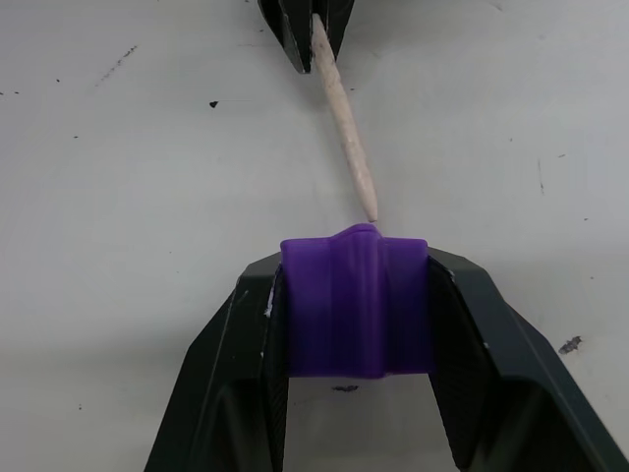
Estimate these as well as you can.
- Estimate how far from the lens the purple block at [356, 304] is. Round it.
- ~8 cm
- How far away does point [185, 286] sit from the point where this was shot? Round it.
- ~10 cm
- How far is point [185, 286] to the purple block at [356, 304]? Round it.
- ~5 cm
